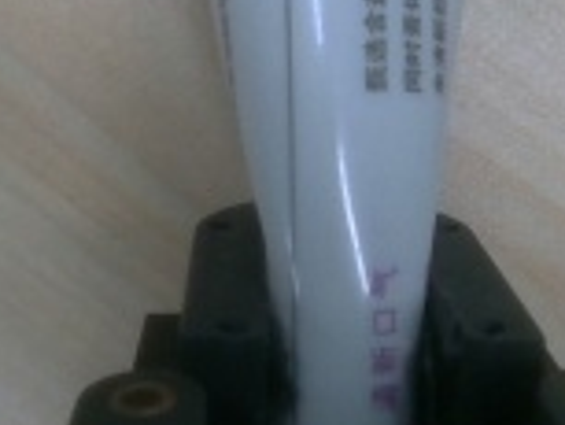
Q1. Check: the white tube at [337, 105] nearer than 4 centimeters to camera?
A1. no

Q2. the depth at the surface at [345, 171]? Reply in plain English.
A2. I'd estimate 7.6 centimeters.

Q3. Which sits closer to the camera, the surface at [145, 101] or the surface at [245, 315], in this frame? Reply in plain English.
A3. Closer: the surface at [245, 315]

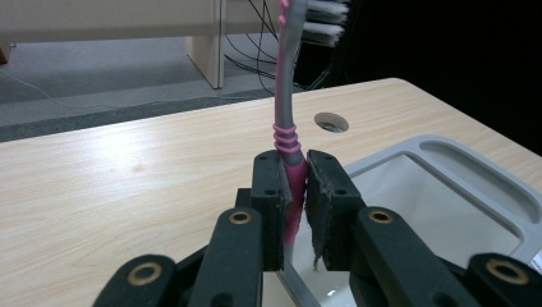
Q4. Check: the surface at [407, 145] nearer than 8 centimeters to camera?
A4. no

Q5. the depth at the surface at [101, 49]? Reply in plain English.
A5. I'd estimate 190.3 centimeters.

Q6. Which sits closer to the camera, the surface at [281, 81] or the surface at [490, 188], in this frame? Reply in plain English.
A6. Closer: the surface at [281, 81]

